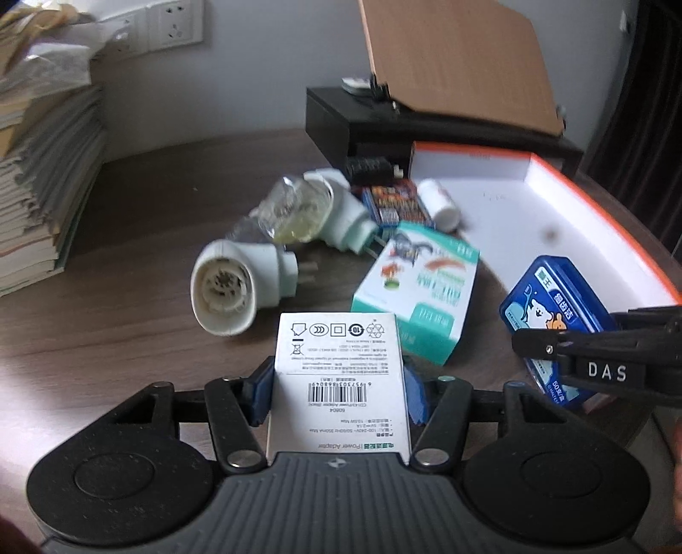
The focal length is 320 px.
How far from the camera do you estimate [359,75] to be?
45.4cm

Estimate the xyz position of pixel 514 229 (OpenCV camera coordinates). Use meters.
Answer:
(0.202, -0.071, 0.327)

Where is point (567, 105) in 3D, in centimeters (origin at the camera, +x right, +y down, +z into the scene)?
(64.1, -52.5, 61.1)

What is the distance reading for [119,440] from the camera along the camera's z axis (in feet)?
0.19

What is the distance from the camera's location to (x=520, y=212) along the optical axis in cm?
35.6

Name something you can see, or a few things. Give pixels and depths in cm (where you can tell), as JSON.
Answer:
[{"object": "wooden table", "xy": [141, 205], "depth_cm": 30.5}, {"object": "white plug-in socket", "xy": [239, 286], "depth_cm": 18.9}, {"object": "teal-and-white carton", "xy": [420, 290], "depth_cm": 20.5}, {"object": "clear bottle", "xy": [316, 209]}, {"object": "white power-adapter box", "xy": [339, 375], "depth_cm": 13.5}]

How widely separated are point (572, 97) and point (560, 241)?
2.211 feet

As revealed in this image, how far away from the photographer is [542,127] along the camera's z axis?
1.348 ft

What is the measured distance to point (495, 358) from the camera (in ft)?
0.68

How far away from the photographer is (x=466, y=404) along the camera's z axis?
84 mm

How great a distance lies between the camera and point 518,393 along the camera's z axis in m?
0.09

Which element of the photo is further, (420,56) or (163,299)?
(420,56)

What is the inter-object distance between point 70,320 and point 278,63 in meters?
0.45

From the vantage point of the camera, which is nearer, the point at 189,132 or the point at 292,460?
the point at 292,460

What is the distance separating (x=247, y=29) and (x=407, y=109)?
0.921ft

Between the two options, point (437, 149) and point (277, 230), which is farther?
point (437, 149)

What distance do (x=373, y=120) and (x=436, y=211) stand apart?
125mm

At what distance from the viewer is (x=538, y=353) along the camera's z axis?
0.505ft
